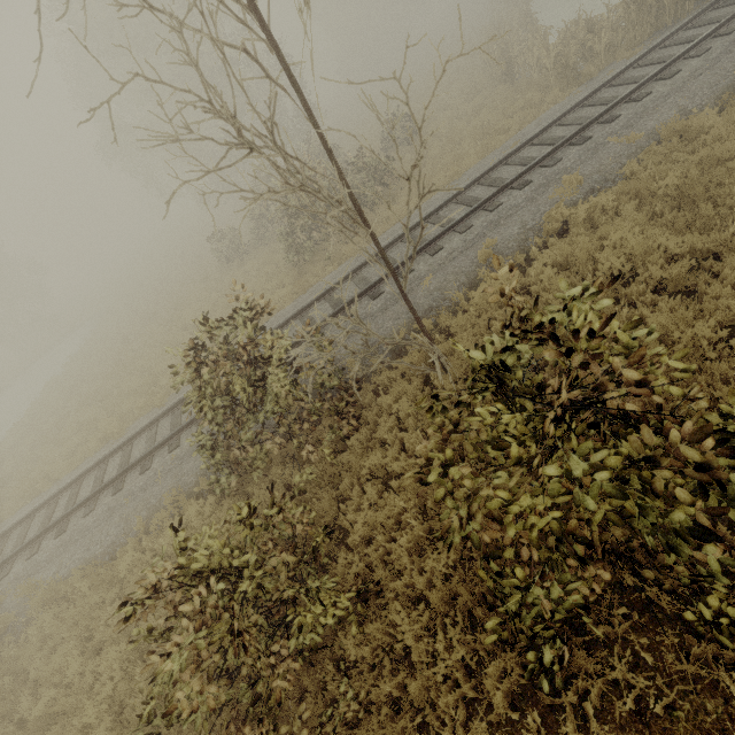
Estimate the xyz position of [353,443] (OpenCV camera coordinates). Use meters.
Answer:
(-0.29, 1.57, 7.54)

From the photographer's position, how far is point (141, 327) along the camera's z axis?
72.3 ft

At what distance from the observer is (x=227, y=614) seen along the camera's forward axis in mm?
3584

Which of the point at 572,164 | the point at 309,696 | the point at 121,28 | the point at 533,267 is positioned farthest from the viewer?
the point at 121,28

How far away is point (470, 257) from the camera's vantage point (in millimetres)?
9617

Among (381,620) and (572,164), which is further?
(572,164)

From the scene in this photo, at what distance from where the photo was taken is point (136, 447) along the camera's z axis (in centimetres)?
1155

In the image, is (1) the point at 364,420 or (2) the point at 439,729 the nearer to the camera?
(2) the point at 439,729

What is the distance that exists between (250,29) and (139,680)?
9.41 metres

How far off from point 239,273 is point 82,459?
11.0 meters

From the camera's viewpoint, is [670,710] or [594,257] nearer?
[670,710]

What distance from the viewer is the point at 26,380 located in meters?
32.1

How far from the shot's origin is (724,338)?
208 inches

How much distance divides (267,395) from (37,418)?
21977 mm

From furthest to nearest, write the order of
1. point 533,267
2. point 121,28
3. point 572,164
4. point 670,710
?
point 121,28
point 572,164
point 533,267
point 670,710

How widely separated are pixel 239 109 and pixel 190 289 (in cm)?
1242

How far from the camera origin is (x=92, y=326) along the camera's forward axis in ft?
109

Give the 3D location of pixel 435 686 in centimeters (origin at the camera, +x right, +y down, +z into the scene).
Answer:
(84, 393, 453)

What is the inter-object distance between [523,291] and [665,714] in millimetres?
7112

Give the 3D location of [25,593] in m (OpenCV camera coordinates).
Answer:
(-8.59, 5.67, 9.23)

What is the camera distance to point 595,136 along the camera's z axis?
1025cm

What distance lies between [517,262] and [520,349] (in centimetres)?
628

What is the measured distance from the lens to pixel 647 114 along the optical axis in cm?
994
